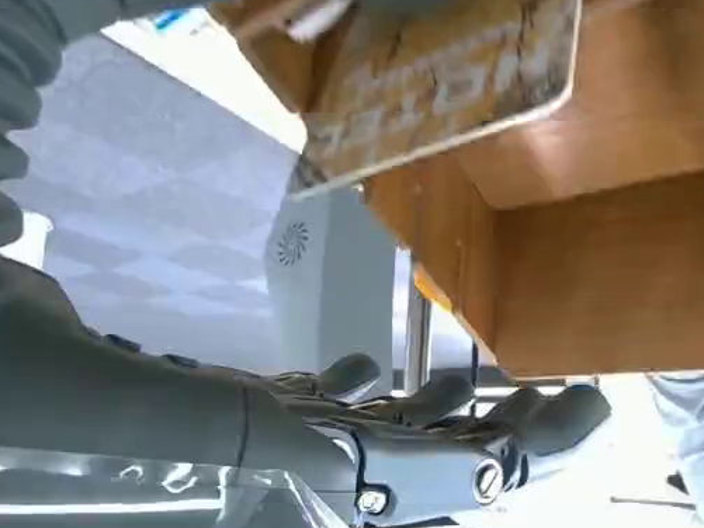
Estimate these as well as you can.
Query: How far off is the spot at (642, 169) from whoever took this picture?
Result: 18cm
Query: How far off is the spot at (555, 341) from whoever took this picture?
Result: 19cm
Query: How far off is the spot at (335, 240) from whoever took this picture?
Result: 116cm
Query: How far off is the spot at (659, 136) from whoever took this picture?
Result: 17cm
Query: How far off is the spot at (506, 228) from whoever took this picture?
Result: 21cm
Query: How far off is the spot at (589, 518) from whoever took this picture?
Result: 426cm
